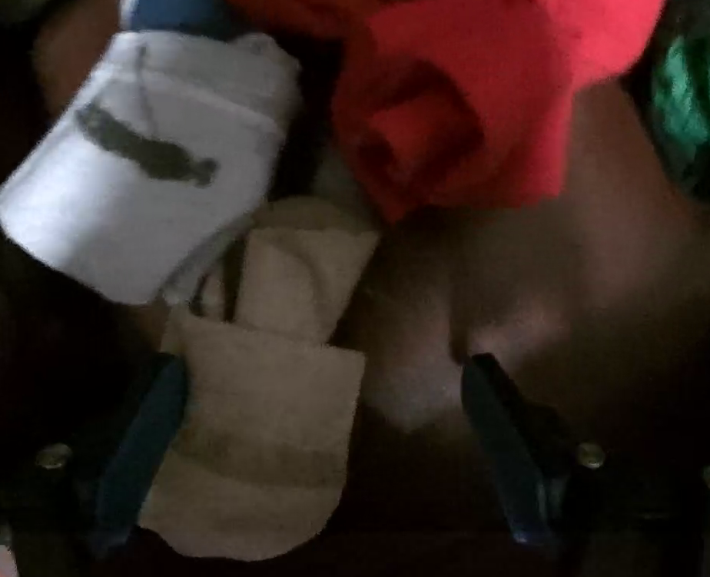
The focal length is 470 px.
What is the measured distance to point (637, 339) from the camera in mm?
130

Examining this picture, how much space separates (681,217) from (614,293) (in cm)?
3.4

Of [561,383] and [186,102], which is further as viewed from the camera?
[561,383]

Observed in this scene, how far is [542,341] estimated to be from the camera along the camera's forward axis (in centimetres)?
13.3

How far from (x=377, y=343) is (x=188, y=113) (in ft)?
0.272

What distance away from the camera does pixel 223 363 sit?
0.107m

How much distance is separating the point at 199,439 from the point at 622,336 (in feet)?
0.410

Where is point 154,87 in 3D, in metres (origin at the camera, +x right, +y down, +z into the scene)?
(-0.041, -0.041, 0.085)

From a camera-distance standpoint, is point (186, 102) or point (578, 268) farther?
point (578, 268)

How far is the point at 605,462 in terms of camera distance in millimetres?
71

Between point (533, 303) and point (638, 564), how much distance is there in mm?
92

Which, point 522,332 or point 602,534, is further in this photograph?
point 522,332

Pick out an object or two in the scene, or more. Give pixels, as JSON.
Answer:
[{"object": "beige sock", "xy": [260, 438]}]

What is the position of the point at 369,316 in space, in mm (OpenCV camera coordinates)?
(4, 8, 136)

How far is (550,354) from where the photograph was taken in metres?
0.134

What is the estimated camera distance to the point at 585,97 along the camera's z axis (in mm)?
118

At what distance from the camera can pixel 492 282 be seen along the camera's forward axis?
0.434 ft

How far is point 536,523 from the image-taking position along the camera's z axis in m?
0.070
